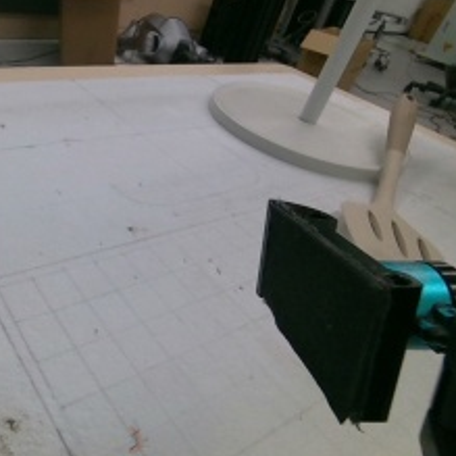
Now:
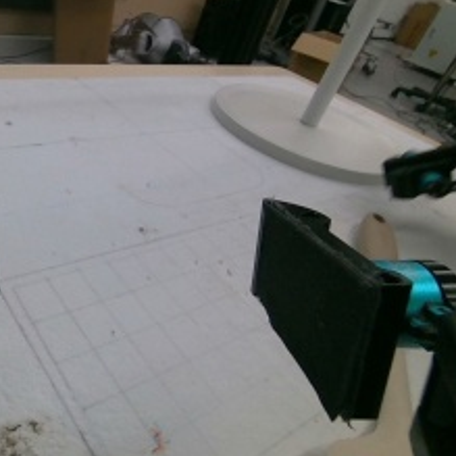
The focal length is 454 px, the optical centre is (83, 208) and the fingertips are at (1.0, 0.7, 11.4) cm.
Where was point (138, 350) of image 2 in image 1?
[120, 349]
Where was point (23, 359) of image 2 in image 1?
[4, 357]
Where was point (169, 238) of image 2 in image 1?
[159, 237]
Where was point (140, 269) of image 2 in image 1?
[127, 268]
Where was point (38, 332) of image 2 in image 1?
[20, 331]
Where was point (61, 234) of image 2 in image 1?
[49, 234]
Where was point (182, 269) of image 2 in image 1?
[170, 268]
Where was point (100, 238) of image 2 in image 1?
[89, 238]
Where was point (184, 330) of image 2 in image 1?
[168, 328]
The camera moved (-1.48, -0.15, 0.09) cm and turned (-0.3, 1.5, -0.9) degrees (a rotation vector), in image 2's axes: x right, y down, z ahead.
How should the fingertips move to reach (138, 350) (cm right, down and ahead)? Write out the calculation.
In image 1: (120, 349)
Lens distortion: small
Corrected for the turn = (120, 349) rotated by (0.3, -1.5, 0.9) degrees = (106, 347)
Parallax in x = 106 - 138 = -32 px
Pixels from centre = 106 - 83 = 23 px
Depth = (focal length * move right - pixels from centre * move ahead) / parallax = (454 * (-1.48) - 23 * 0.09) / (-32) = (-671.92 - 2.07) / (-32) = -673.99 / (-32) = 21.1 cm
Right of the camera = (x - centre x) * depth / focal length = (138 - 83) * 21.1 / 454 = 2.6 cm
Down from the camera = (y - centre y) * depth / focal length = (350 - 208) * 21.1 / 454 = 6.6 cm
From the fingertips = (right, down, depth) - fingertips = (2.6, 6.6, 21.1) - (1.0, 0.7, 11.4) = (1.6, 5.9, 9.7) cm
Is that point where the fingertips would close? no
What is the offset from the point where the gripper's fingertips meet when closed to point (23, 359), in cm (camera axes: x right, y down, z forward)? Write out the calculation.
In image 1: (4, 357)
Lens distortion: small
Corrected for the turn = (4, 357) rotated by (0.3, -1.5, 0.9) degrees = (-10, 354)
Parallax in x = -10 - 23 = -33 px
Pixels from centre = -10 - 83 = -93 px
Depth = (focal length * move right - pixels from centre * move ahead) / parallax = (454 * (-1.48) - (-93) * 0.09) / (-33) = (-671.92 - (-8.37)) / (-33) = -663.55 / (-33) = 20.1 cm
Right of the camera = (x - centre x) * depth / focal length = (23 - 83) * 20.1 / 454 = -2.7 cm
Down from the camera = (y - centre y) * depth / focal length = (359 - 208) * 20.1 / 454 = 6.7 cm
From the fingertips = (right, down, depth) - fingertips = (-2.7, 6.7, 20.1) - (1.0, 0.7, 11.4) = (-3.7, 6.0, 8.7) cm
Is that point where the fingertips would close? no
